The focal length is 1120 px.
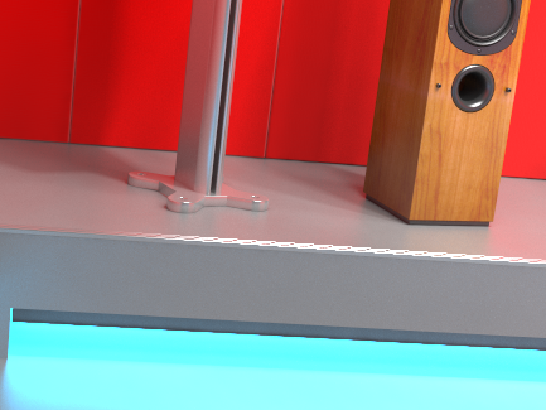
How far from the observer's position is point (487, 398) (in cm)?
217

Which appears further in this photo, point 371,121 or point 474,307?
point 371,121

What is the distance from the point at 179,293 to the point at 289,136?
2.88 feet

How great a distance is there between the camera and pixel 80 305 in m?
2.05

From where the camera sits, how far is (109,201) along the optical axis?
2.27 meters

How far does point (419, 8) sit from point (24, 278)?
99cm

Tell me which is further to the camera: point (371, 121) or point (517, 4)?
point (371, 121)

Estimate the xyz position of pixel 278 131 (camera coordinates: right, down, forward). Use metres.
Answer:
(0.01, -0.19, 2.86)

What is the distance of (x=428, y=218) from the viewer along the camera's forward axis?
7.83ft

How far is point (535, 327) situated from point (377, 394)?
0.36 metres

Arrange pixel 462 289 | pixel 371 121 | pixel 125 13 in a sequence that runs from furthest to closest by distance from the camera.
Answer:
pixel 371 121
pixel 125 13
pixel 462 289

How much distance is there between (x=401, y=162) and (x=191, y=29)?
0.53 m

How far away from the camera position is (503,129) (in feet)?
7.84

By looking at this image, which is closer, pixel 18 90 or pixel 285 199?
pixel 285 199

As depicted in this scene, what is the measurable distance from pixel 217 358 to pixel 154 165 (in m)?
0.62

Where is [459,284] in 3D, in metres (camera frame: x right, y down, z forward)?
(0.36, 0.15, 2.18)

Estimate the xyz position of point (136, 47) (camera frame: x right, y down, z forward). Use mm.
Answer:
(-336, -389, 2733)

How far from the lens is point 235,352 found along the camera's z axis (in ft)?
7.32

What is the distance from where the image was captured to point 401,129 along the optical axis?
7.90 feet

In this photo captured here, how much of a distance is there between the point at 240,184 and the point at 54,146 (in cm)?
49

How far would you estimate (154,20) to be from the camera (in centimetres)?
272

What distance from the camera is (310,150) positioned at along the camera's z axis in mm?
2886

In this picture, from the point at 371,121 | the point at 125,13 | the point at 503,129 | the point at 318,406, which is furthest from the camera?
the point at 371,121
